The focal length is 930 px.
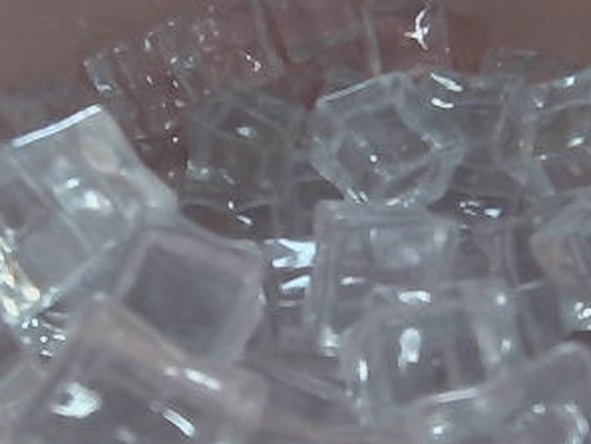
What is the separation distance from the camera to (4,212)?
13.9cm

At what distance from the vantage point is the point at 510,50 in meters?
0.238

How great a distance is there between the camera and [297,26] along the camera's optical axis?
23.8 cm

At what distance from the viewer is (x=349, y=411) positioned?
13.4cm

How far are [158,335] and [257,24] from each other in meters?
0.131

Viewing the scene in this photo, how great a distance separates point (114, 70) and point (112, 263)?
0.099 m

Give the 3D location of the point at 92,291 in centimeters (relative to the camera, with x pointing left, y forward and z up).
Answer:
(3.0, 13.6, -1.0)

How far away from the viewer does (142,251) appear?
0.140 m

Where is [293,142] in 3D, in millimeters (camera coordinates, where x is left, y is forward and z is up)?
(0, 219, 19)

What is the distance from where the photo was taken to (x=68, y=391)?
111 millimetres

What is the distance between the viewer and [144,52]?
23.0 centimetres

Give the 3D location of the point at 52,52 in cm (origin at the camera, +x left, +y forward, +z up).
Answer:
(5.8, 22.1, 4.0)

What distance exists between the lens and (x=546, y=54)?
236 millimetres

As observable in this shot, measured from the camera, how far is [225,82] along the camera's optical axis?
0.232 meters
